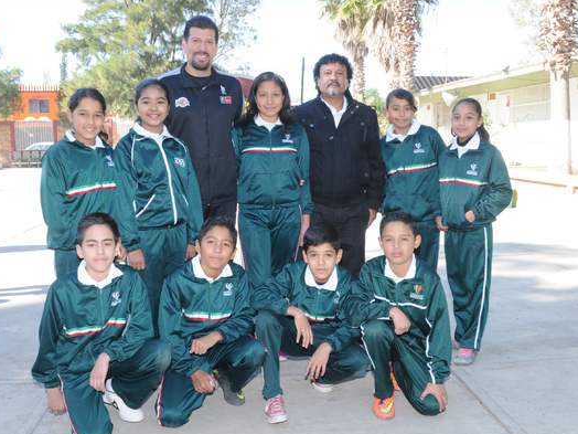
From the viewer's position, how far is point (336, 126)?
156 inches

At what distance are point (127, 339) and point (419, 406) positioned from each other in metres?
1.61

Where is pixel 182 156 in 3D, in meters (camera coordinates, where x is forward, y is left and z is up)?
(3.50, 0.68, 0.39)

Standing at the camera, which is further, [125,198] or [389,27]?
[389,27]

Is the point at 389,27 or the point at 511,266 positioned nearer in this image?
the point at 511,266

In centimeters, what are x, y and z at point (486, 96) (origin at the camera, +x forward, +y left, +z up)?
(2067, -736, 446)

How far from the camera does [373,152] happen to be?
13.2ft

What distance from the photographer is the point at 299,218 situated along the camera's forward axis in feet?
12.4

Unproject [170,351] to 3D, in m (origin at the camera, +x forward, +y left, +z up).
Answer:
(3.01, 0.65, -0.74)

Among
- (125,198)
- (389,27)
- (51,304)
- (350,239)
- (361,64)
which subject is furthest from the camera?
(361,64)

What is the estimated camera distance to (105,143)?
3459 millimetres

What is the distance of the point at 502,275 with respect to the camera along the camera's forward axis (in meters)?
5.85

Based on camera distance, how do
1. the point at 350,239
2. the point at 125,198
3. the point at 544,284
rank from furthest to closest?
the point at 544,284 → the point at 350,239 → the point at 125,198

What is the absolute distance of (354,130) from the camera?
394 centimetres

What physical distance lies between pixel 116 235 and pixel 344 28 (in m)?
20.6

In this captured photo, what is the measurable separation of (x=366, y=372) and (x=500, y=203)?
4.54ft

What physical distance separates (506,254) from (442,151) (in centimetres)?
345

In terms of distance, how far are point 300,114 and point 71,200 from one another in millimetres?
1700

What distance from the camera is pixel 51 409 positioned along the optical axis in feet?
9.11

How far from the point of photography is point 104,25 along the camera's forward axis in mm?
33077

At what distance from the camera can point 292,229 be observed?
148 inches

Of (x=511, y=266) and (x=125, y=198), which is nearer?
(x=125, y=198)

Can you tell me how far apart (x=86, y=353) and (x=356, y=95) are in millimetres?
23884
